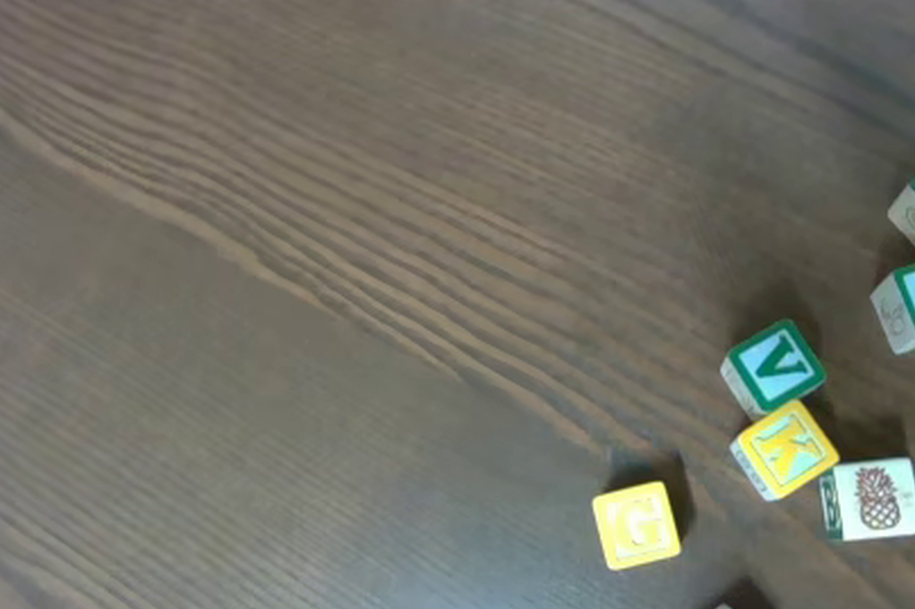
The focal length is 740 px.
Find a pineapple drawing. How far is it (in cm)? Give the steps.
Pixel: (870, 499)
Endpoints: (869, 469), (884, 528)
Size in the image = sqrt((884 - 869)**2 + (528 - 469)**2) = 61 px
Real size ~ 2.3 cm
Distance from the camera = focal length * real size / size in the image = 740 * 2.3 / 61 = 27.9 cm
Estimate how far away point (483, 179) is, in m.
0.362
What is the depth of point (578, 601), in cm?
32.3
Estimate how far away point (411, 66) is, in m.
0.379
